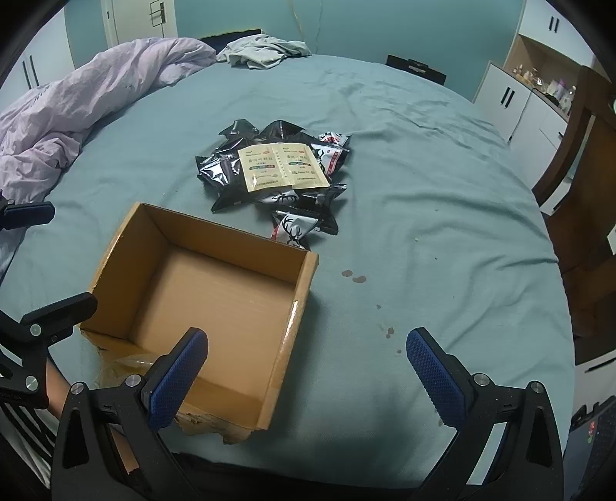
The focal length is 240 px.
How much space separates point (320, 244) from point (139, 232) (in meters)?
0.189

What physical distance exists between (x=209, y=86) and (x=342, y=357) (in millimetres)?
673

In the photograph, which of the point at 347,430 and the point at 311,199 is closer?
the point at 347,430

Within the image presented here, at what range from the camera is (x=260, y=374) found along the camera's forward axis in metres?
0.198

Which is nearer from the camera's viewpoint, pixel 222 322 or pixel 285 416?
pixel 285 416

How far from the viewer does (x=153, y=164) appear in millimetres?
305

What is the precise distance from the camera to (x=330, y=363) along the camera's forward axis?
203mm

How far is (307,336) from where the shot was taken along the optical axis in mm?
214

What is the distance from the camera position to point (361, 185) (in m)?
0.303

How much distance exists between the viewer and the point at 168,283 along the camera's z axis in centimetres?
22.4

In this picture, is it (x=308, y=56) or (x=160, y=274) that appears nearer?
(x=160, y=274)

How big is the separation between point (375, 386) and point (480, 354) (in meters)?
0.133

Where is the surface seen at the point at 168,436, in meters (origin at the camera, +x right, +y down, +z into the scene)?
(-0.135, 0.170, 0.153)

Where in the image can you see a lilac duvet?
(69, 104)

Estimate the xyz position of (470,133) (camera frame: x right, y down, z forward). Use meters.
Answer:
(0.416, -0.326, 0.436)

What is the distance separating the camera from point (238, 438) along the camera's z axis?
11.4 cm

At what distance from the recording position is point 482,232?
0.282 metres

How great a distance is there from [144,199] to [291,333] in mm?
287
